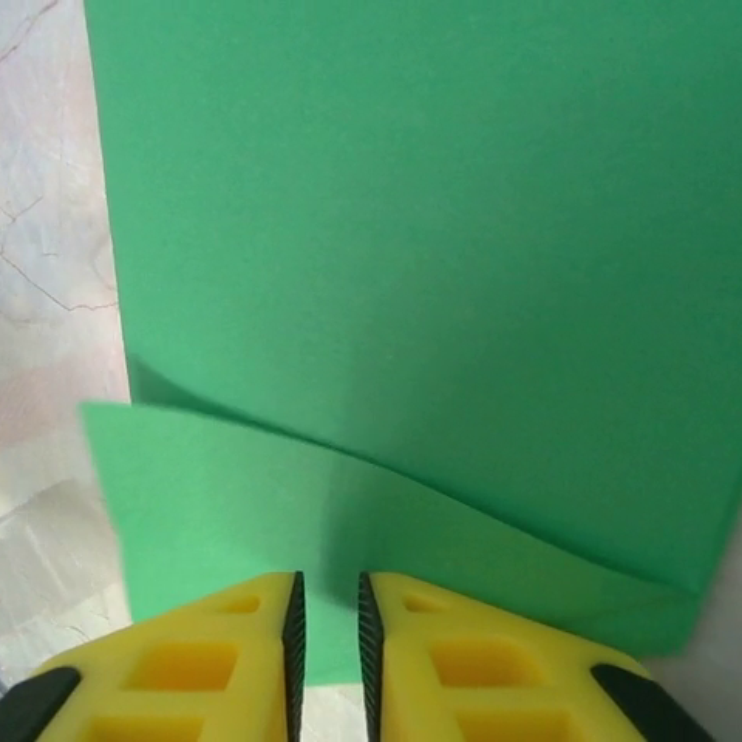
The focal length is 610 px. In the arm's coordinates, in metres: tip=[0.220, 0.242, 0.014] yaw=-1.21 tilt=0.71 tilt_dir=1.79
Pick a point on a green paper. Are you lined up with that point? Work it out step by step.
Green paper: at (452, 232)
Spot straight below the gripper: (348, 588)
Gap right in the image ≈ 0.015 m
Gap up in the image ≈ 0.056 m
Image right, in the arm's axes = (cos(yaw), sin(yaw)) = (cos(-1.21), sin(-1.21)) = (0.353, -0.936)
Image up, in the arm's axes = (-sin(yaw), cos(yaw)) = (0.936, 0.353)
Move = gap right × image right + gap up × image up = 0.015 × (0.353, -0.936) + 0.056 × (0.936, 0.353) = (0.058, 0.006) m
New position = tip + move = (0.220, 0.242) + (0.058, 0.006) = (0.278, 0.248) m
Length of the move = √(0.058² + 0.006²) = 0.058 m
Lined up (within 0.02 m)? 0.058 ≥ 0.02, so no
